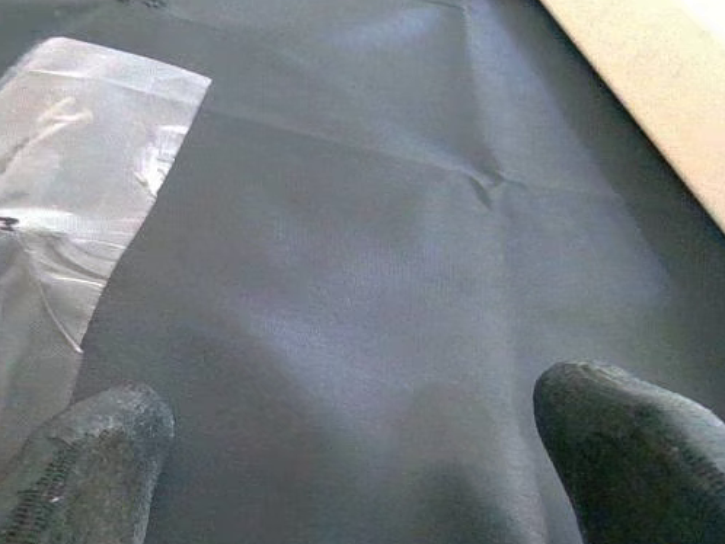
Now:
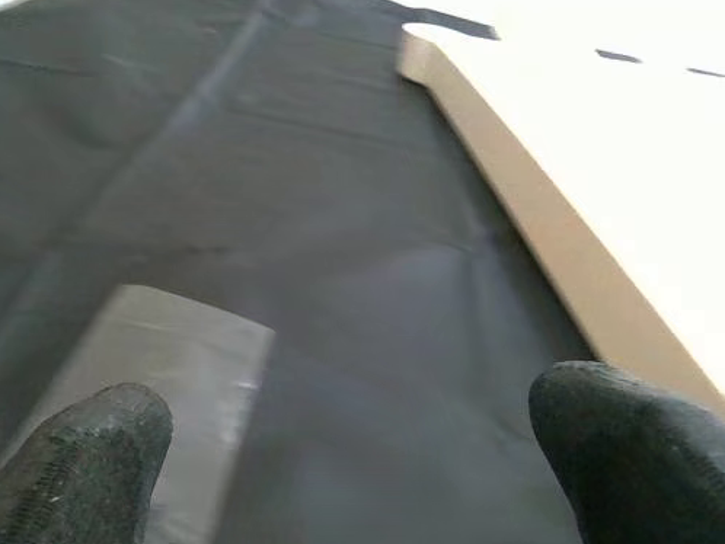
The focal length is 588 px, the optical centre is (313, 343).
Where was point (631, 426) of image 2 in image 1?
on the gripper
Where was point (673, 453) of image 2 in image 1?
on the gripper
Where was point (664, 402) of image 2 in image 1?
on the gripper
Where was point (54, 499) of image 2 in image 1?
on the gripper
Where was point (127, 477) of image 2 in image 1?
on the gripper
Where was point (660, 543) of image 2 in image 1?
on the gripper
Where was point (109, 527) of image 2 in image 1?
on the gripper
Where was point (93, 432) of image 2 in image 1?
on the gripper
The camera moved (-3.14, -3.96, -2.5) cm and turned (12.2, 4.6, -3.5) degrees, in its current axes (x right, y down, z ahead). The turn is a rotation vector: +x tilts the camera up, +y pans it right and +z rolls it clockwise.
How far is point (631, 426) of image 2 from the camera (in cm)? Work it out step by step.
In image 1: it moves with the camera, so can't triangulate
Depth by eye: about 7.5 cm
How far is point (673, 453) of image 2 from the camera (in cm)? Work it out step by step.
In image 1: it moves with the camera, so can't triangulate
Depth by eye: about 6.8 cm
